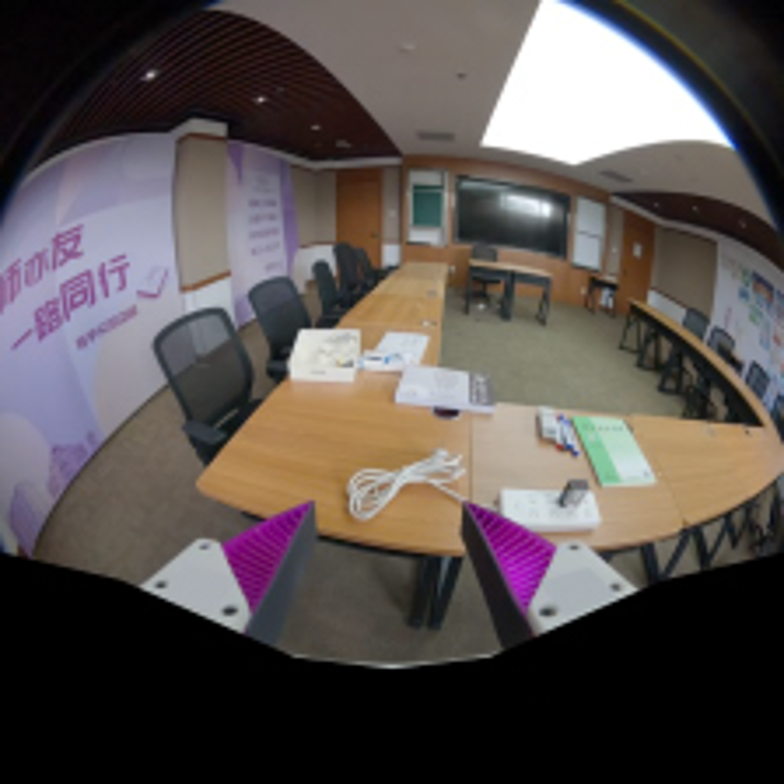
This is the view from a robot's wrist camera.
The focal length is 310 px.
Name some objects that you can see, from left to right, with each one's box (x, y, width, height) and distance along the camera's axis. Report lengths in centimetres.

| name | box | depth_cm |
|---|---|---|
| black office chair | [154, 308, 108, 158] | 113.7 |
| black office chair | [248, 276, 64, 109] | 172.7 |
| white box | [290, 329, 70, 53] | 99.1 |
| black office chair | [312, 259, 38, 70] | 240.9 |
| black office chair | [332, 242, 39, 62] | 283.9 |
| white coiled cable | [346, 448, 120, 74] | 59.1 |
| black office chair | [354, 248, 38, 39] | 341.4 |
| thick white book | [396, 364, 98, 49] | 91.0 |
| large black screen | [455, 178, 115, 81] | 474.6 |
| black office chair | [466, 245, 42, 70] | 404.6 |
| white power strip | [500, 490, 102, 42] | 51.1 |
| green booklet | [574, 416, 80, 70] | 63.1 |

